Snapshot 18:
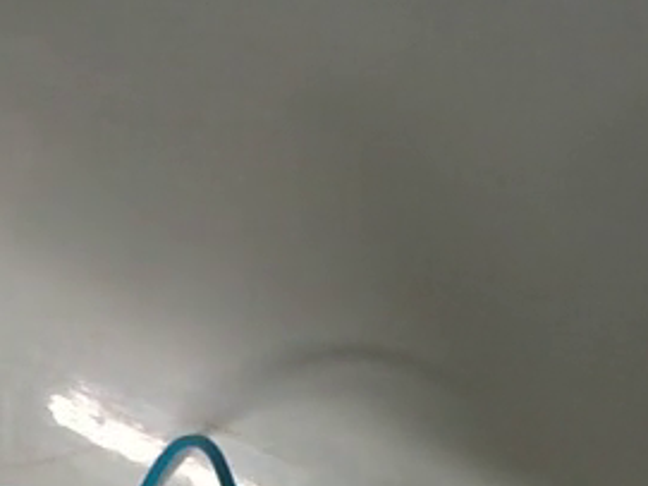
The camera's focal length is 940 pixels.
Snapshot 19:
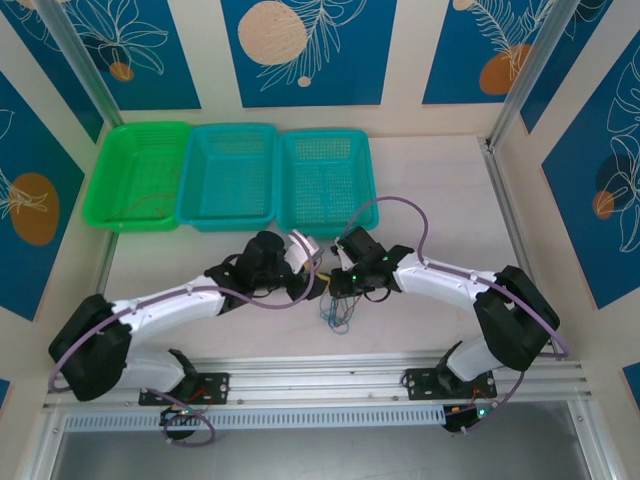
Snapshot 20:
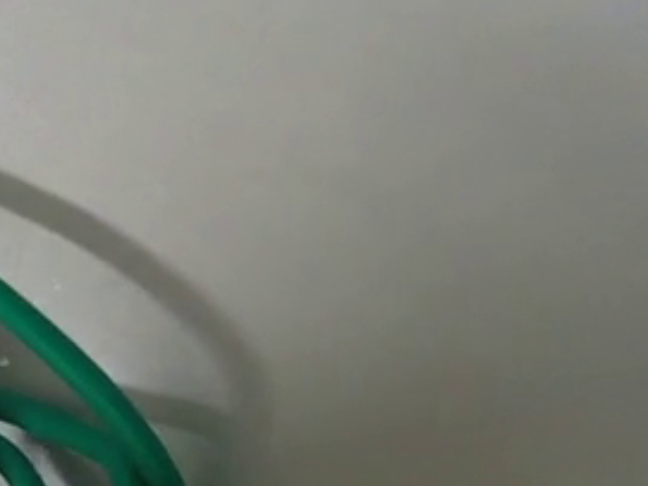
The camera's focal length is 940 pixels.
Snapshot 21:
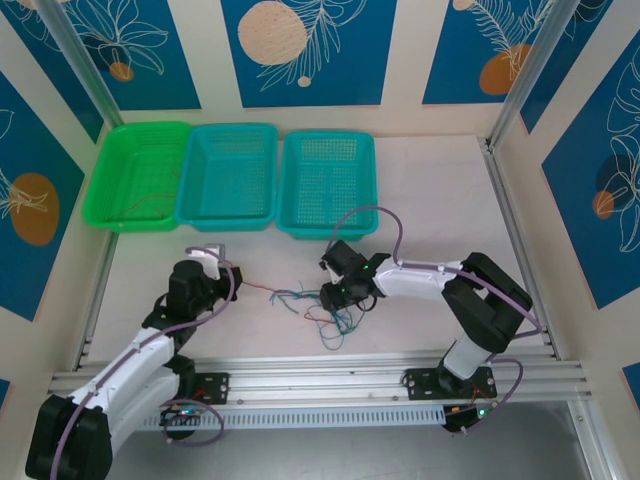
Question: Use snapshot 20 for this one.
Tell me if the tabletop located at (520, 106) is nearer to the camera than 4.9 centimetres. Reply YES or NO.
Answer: NO

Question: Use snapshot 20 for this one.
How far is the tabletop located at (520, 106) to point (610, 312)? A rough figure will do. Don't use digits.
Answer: Two centimetres

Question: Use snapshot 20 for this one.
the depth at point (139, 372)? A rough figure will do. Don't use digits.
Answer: Nine centimetres

